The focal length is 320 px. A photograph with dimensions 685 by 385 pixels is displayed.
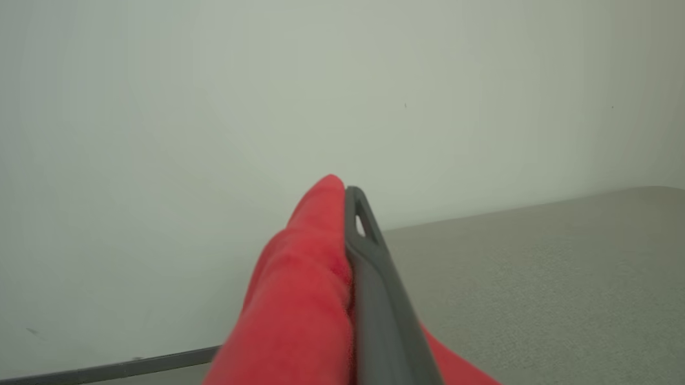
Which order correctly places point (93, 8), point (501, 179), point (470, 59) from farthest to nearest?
point (501, 179) > point (470, 59) > point (93, 8)

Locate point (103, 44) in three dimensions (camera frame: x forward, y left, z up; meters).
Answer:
(0.459, 0.364, 0.226)

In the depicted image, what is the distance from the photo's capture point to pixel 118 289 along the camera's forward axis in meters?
0.63

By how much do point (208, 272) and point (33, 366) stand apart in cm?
47.9

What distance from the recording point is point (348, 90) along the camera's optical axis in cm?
54.7

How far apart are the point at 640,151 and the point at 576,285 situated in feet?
1.55

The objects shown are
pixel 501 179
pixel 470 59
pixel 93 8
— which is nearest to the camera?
pixel 93 8

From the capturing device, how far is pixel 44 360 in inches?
26.27

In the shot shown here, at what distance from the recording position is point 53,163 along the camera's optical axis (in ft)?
1.69

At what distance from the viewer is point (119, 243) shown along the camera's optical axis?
0.59m

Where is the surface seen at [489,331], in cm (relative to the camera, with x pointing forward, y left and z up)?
(36.3, -16.1, -15.3)

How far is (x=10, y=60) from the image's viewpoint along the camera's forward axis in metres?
0.44

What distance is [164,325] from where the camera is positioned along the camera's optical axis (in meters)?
0.69

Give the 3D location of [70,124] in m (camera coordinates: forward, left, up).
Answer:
(0.496, 0.447, 0.111)

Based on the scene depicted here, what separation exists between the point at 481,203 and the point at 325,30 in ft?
1.50

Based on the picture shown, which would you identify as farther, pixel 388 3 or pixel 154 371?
pixel 154 371

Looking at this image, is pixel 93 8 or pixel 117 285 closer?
pixel 93 8

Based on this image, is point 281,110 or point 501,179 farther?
point 501,179

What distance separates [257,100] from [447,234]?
15.52 inches

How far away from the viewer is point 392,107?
1.874 ft

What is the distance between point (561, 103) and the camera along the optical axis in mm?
616

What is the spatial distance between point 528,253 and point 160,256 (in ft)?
2.14

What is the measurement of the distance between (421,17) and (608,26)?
0.35 meters
